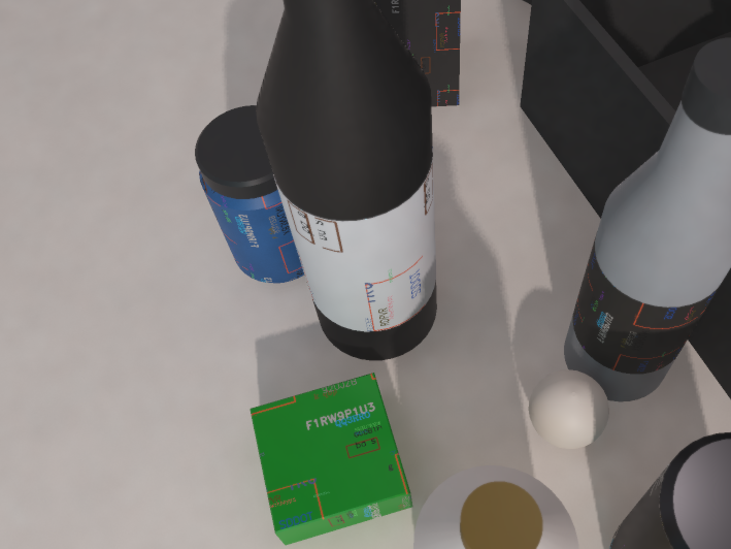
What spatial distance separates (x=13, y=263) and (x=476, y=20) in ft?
1.289

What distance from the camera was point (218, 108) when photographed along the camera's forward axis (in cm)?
59.3

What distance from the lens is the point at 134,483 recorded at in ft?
1.470

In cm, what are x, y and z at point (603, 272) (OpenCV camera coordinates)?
(11.1, -0.1, 35.9)

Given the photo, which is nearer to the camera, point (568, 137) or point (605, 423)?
point (605, 423)

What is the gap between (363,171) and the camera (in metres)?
0.317

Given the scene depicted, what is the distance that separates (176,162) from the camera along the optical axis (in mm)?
569

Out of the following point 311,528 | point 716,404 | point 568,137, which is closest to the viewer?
point 311,528

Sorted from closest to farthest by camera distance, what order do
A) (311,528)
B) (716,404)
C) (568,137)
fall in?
(311,528), (716,404), (568,137)

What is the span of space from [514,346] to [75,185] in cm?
33.6

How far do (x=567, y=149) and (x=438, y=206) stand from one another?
9.4cm

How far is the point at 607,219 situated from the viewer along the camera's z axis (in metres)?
0.343

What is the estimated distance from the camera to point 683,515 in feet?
0.968

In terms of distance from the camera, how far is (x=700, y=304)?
13.89 inches

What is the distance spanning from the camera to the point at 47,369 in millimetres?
491

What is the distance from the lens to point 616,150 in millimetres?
456

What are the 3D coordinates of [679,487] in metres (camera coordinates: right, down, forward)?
(0.122, 0.083, 0.301)

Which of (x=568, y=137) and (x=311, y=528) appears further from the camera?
(x=568, y=137)

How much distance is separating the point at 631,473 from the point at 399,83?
0.256m

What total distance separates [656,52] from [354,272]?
326mm

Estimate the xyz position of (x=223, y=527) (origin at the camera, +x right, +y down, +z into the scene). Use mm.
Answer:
(-79, 140, 430)

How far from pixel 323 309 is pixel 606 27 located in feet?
0.904
